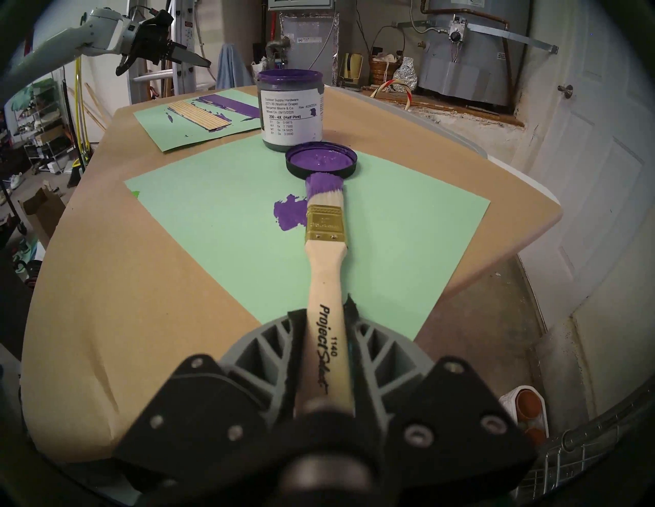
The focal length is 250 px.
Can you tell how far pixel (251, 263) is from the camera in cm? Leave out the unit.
15.2
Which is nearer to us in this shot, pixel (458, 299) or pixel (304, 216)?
pixel (304, 216)
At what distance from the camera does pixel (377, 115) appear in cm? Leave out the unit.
39.9
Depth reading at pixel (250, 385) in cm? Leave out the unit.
6.9
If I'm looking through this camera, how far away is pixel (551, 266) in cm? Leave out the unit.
95.6
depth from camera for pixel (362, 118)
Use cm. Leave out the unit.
38.0
